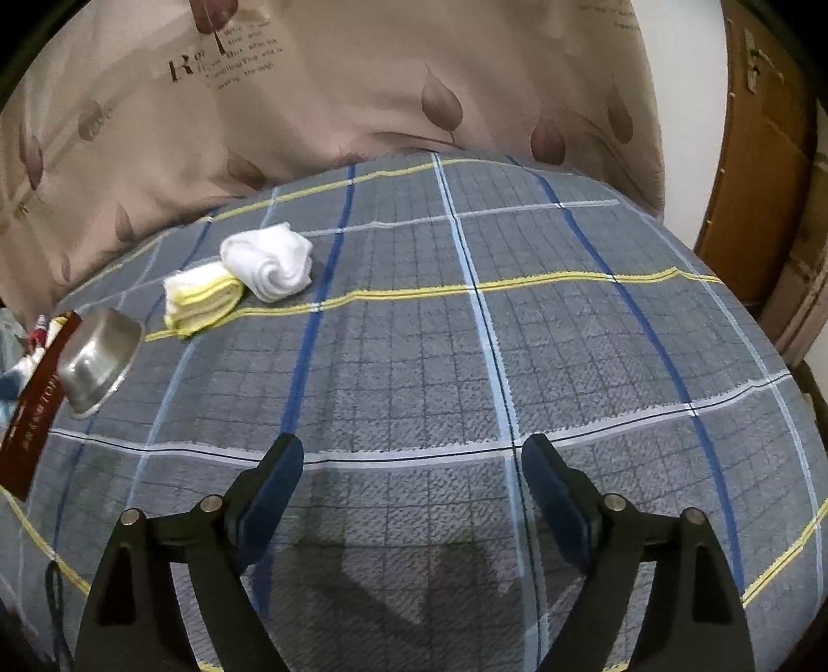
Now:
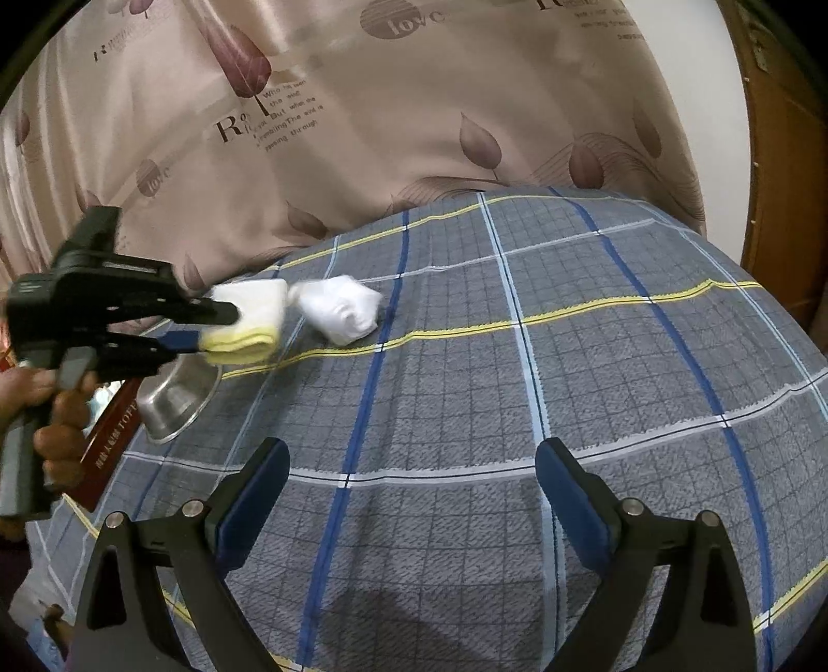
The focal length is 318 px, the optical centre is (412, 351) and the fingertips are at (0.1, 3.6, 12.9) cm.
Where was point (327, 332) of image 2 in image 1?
[254, 288]
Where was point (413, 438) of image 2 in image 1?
[357, 413]
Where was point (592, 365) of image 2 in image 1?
[557, 339]
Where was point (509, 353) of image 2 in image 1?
[465, 320]
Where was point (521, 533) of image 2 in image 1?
[490, 526]
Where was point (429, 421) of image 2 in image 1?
[375, 393]
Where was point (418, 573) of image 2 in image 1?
[377, 576]
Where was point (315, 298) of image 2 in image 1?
[244, 250]
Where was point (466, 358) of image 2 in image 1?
[415, 322]
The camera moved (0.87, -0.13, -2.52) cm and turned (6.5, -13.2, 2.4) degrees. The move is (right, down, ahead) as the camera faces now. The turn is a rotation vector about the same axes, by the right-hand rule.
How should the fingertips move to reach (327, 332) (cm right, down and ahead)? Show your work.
Same point in image 1: (254, 288)
Lens distortion: too large to triangulate
Estimated depth ≈ 24.4 cm
Right of the camera ≈ -6.7 cm
Down from the camera ≈ -1.5 cm
From the fingertips = (right, down, depth) - fingertips = (-6.7, -1.5, 24.4) - (0.1, 3.6, 12.9) = (-6.8, -5.1, 11.5) cm
If I closed now, would that point be between the fingertips? no
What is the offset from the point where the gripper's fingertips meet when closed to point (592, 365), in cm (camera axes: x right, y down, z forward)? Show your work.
Same point in image 1: (557, 339)
Lens distortion: too large to triangulate
Estimated depth ≈ 16.3 cm
Right of the camera ≈ 10.5 cm
Down from the camera ≈ 0.8 cm
From the fingertips = (right, down, depth) - fingertips = (10.5, 0.8, 16.3) - (0.1, 3.6, 12.9) = (10.4, -2.8, 3.4) cm
If I closed now, would that point be between the fingertips? no
